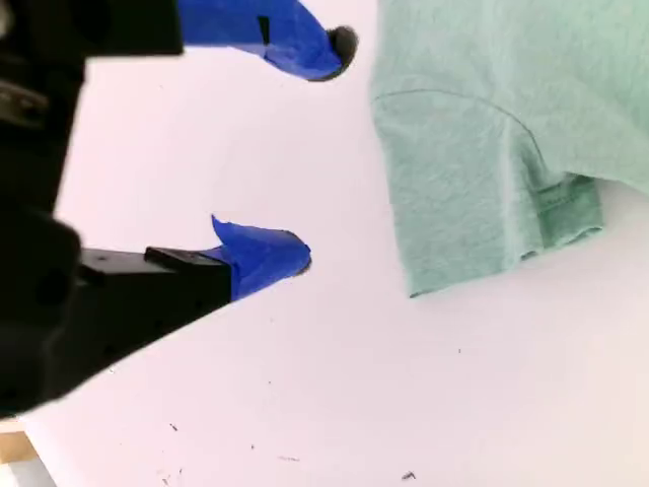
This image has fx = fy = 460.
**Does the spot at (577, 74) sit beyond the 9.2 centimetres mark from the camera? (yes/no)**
yes

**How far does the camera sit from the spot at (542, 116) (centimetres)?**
22.4

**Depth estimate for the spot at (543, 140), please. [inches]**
8.8

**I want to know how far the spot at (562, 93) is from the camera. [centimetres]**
21.8

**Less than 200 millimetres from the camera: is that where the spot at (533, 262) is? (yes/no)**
no

